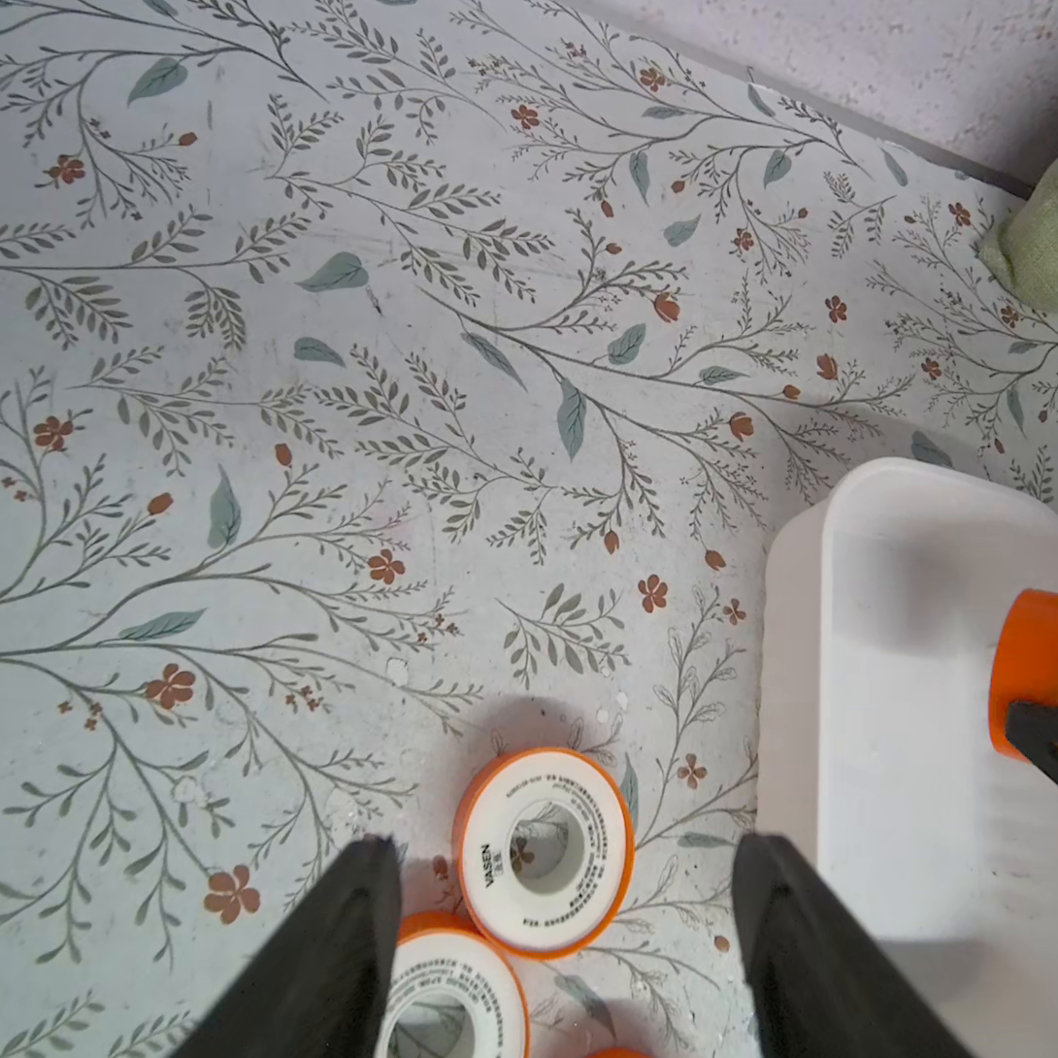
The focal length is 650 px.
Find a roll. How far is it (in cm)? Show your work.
Pixel: (542, 821)
Opposite edges: (456, 854), (633, 854)
Span in the image = 633 - 456 = 177 px
Physical span ≈ 7.2 cm
Depth = focal length · physical span / span in the image = 650 · 7.2 / 177 = 26.4 cm
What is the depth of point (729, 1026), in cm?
28.2
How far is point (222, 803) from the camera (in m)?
0.245
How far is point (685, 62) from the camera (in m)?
0.401
